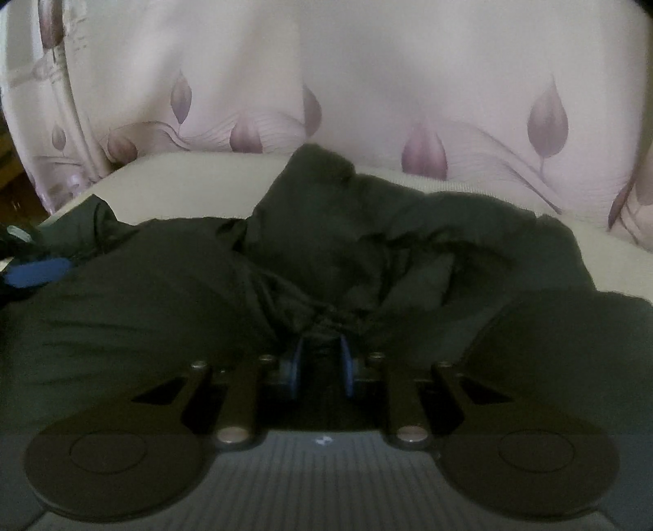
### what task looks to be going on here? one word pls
Folding

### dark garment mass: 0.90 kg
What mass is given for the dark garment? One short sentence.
The dark garment's mass is given as 0.90 kg.

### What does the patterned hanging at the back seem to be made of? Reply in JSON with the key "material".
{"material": "fabric"}

### closest to cam between the curtain @ [367, 82] and the cream bed cover @ [196, 184]? Answer in a sentence.
The nearer to the camera, of the curtain @ [367, 82] and the cream bed cover @ [196, 184], is the curtain.

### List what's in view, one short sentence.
A dark garment on a cream surface, a patterned curtain behind it, a bit of something blue at the left, and black gripper jaws in front.

